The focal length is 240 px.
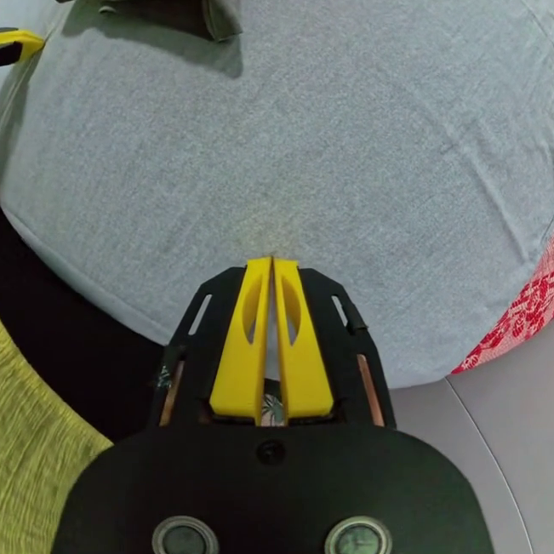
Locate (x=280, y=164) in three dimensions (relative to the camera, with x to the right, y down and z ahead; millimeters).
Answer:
(4, -132, 261)

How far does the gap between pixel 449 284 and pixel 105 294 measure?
0.58 m

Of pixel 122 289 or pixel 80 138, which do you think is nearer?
pixel 80 138

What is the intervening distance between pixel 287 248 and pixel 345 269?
0.09m

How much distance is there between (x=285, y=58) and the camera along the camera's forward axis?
206 mm

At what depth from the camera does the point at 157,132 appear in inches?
9.50

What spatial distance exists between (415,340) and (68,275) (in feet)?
2.11

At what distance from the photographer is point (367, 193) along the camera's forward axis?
0.27 m

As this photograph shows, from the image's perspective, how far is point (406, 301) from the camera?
339 mm

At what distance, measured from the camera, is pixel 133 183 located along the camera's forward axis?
26.8cm

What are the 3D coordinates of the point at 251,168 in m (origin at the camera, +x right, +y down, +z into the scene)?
(-0.030, -0.128, 0.263)

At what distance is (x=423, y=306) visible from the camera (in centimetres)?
34.4

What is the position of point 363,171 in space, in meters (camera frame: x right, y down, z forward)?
(0.106, -0.128, 0.263)

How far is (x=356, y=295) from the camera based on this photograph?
334 mm

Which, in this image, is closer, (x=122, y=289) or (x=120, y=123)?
(x=120, y=123)

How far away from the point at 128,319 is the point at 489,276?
649mm

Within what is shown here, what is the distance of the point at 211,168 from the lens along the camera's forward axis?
0.26 m

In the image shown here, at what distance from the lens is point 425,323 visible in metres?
0.36

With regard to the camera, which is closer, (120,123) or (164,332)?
(120,123)

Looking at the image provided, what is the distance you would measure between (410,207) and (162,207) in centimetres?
32.8

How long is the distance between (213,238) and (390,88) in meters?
0.30
